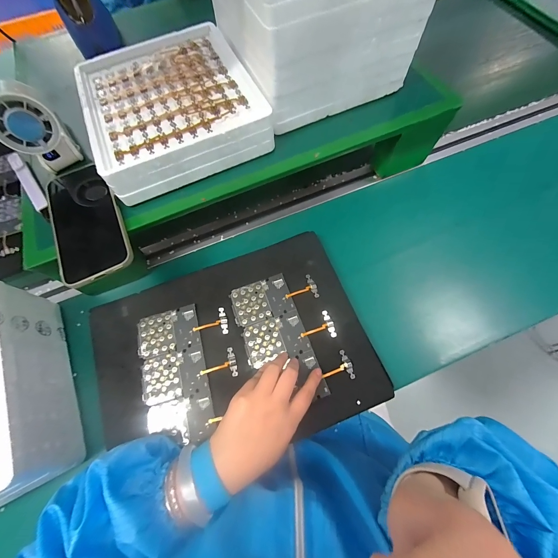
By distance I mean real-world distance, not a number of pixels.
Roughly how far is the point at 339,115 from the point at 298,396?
1.206ft

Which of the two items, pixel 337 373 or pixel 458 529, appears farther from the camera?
pixel 337 373

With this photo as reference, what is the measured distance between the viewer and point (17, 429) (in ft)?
0.82

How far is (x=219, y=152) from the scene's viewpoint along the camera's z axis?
12.24 inches

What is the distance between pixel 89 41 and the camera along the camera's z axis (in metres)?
0.40

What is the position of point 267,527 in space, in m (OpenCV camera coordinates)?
(-0.009, 0.197, 0.209)

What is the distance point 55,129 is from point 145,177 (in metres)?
0.12

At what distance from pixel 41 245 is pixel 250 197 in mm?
293

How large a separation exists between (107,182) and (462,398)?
7.481ft

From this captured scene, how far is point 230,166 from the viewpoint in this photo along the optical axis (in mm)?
333

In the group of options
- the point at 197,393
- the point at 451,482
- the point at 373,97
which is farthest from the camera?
the point at 373,97

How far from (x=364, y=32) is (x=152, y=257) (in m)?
0.40

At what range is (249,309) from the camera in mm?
355

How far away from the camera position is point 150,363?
0.34 meters

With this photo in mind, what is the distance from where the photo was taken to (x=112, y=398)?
0.33m

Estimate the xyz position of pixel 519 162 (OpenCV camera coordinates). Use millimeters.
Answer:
(483, -235, 527)

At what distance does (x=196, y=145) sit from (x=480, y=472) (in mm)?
377

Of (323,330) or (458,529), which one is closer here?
(458,529)

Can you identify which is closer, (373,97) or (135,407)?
(135,407)

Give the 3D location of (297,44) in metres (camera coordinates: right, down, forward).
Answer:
(0.019, -0.237, 0.265)

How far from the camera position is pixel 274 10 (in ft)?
0.77

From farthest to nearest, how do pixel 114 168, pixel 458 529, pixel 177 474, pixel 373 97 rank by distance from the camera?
1. pixel 373 97
2. pixel 114 168
3. pixel 177 474
4. pixel 458 529

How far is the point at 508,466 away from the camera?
170mm
